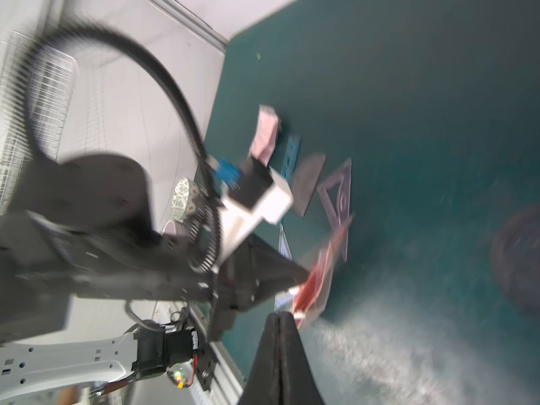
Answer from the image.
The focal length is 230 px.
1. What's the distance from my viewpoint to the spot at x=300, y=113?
about 41.8 centimetres
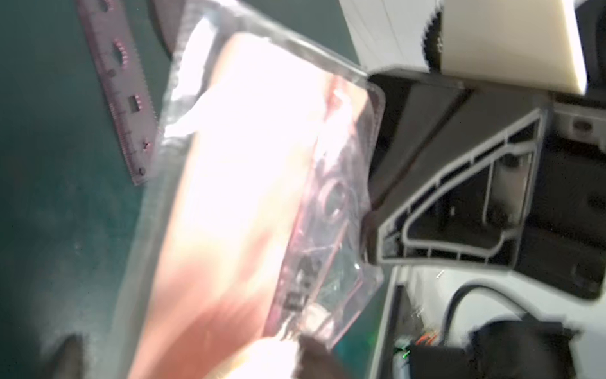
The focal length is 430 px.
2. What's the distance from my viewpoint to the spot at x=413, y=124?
about 18.6 centimetres
